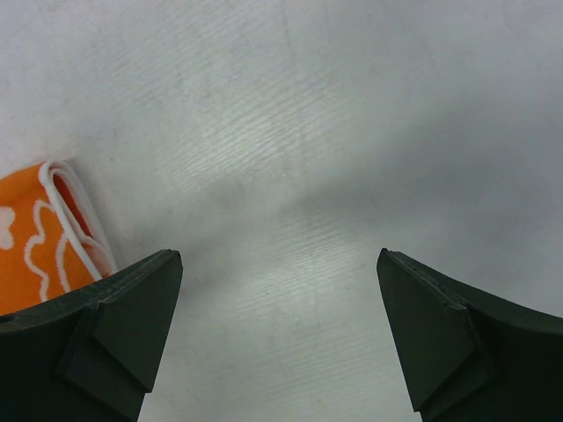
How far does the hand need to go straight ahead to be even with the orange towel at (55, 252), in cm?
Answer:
6.2 centimeters
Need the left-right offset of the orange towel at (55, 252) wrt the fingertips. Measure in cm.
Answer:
left: 16.7 centimeters
